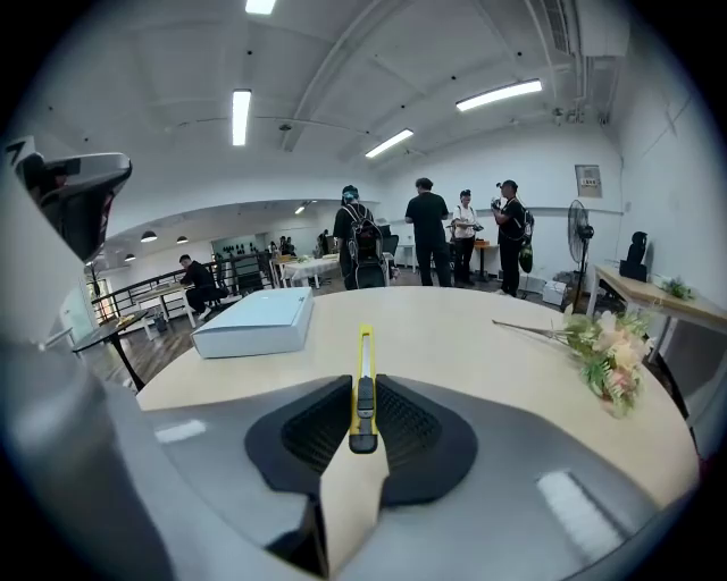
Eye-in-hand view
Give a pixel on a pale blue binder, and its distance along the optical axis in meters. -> [259, 321], 0.31 m
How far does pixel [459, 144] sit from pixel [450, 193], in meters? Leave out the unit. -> 1.18
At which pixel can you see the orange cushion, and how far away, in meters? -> not in view
